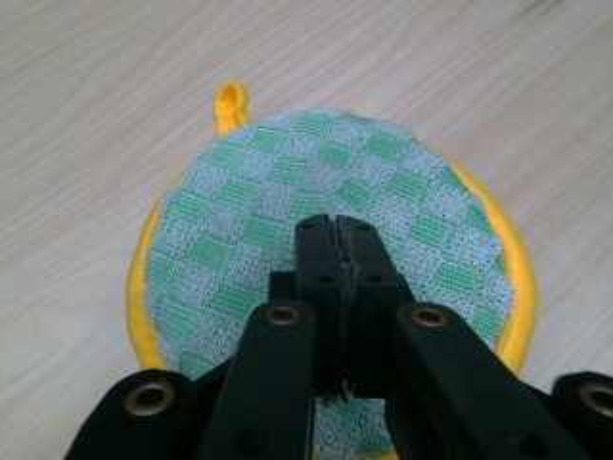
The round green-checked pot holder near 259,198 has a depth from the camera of 5.8 inches.
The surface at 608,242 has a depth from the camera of 8.1 inches.
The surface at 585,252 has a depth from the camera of 8.1 inches.
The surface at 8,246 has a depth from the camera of 8.4 inches.
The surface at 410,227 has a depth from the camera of 5.6 inches.
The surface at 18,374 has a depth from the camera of 7.4 inches.
